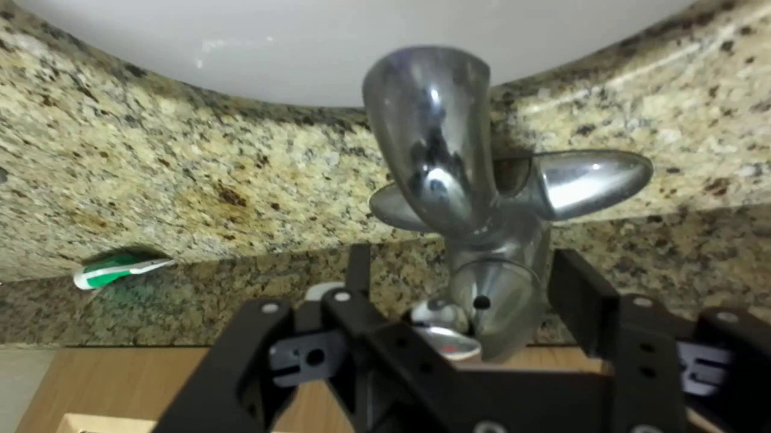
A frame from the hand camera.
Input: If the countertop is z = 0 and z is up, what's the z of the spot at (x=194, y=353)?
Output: about 8.4 centimeters
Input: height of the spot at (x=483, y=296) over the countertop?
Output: about 7.8 centimeters
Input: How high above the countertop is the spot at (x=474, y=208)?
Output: about 7.7 centimeters
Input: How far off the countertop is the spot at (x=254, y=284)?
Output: about 2.7 centimeters
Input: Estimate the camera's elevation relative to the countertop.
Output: about 17.0 centimeters
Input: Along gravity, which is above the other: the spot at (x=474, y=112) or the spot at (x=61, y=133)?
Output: the spot at (x=474, y=112)
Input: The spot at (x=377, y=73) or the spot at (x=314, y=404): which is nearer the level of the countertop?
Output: the spot at (x=377, y=73)
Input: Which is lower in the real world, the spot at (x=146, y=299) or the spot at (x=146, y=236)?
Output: the spot at (x=146, y=236)
